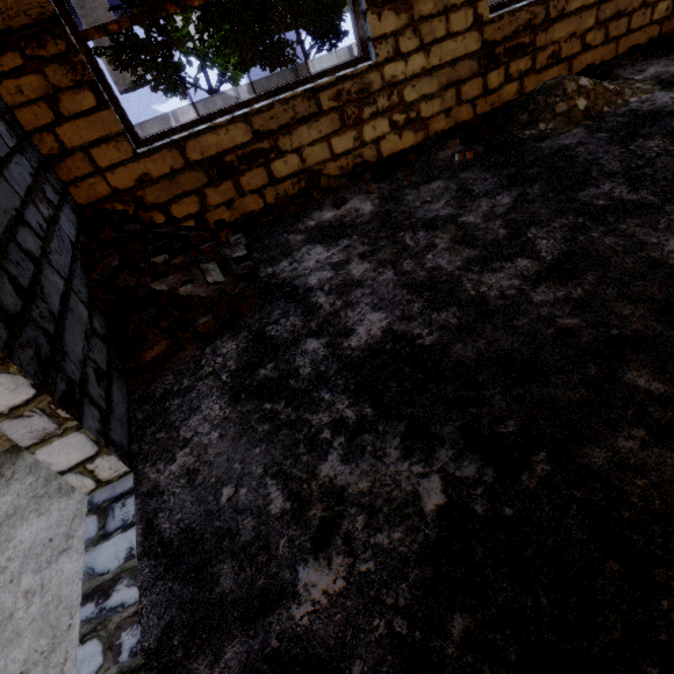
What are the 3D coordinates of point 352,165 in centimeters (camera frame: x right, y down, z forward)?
(23, -223, 578)

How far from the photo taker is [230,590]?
2073mm

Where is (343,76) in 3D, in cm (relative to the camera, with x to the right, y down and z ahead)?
(9, -301, 521)

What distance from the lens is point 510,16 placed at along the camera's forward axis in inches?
218

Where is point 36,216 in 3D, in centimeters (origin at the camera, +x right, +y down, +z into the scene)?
(-229, -91, 354)

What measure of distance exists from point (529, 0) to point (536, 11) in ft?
0.51

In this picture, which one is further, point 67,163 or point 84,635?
point 67,163

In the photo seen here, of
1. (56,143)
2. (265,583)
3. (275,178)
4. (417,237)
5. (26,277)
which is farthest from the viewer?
(275,178)

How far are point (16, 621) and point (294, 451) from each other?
5.36ft

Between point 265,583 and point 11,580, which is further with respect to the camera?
point 11,580

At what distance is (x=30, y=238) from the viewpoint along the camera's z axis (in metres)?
3.23

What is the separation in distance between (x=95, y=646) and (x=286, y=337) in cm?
216

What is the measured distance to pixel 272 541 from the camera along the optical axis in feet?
7.22

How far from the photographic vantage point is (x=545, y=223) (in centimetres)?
367

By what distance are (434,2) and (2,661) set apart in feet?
22.3

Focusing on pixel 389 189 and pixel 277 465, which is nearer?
pixel 277 465

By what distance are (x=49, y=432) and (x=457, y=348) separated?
246 cm

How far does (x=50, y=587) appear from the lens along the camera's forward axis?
240 centimetres

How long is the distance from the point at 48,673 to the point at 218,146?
481cm

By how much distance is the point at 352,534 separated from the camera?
6.89ft

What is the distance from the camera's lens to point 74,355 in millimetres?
2921

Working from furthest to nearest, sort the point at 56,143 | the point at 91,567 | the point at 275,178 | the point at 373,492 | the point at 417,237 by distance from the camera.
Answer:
1. the point at 275,178
2. the point at 56,143
3. the point at 417,237
4. the point at 91,567
5. the point at 373,492

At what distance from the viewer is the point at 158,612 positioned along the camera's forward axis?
2099 mm
